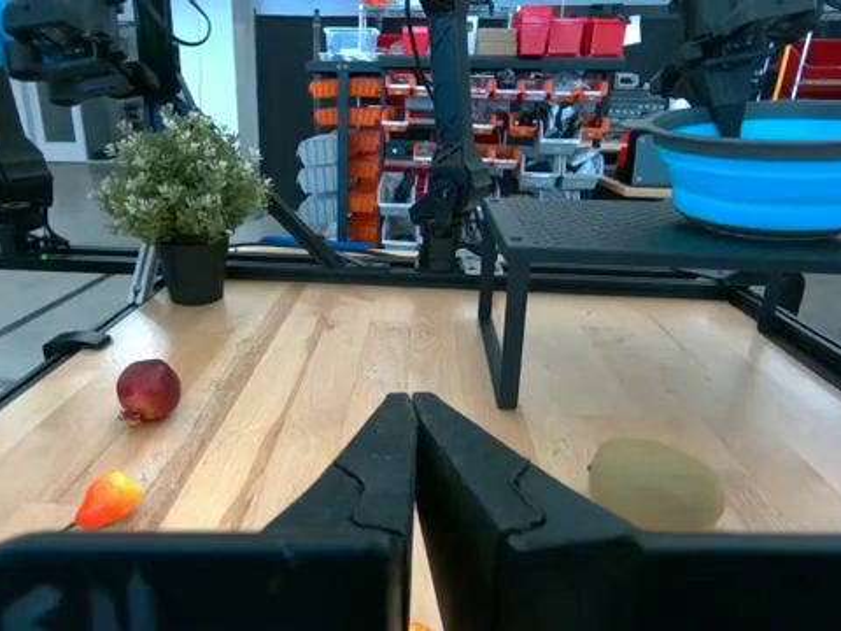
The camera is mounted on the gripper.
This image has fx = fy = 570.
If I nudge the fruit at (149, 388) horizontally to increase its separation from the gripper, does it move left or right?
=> Left
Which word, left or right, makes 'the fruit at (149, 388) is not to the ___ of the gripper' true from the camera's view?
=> Right
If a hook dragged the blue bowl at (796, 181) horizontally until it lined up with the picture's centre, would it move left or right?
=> Left
